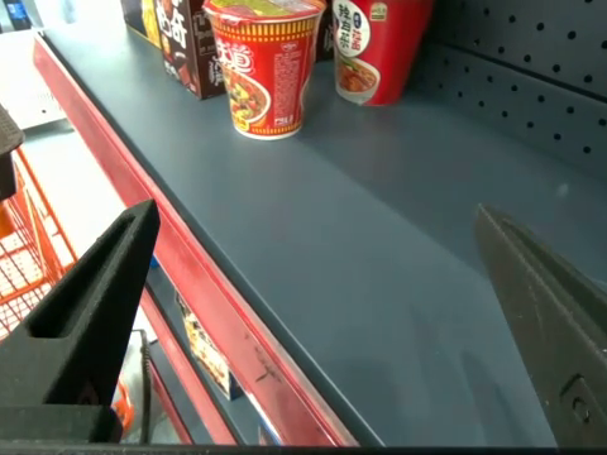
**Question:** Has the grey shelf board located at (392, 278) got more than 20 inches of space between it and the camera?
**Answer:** Nope

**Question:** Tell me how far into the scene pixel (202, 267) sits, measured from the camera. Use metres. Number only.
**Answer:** 0.29

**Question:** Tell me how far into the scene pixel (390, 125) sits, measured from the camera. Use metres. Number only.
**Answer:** 0.41

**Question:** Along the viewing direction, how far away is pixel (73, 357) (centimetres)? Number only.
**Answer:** 7

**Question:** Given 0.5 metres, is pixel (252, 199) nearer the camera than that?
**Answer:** Yep

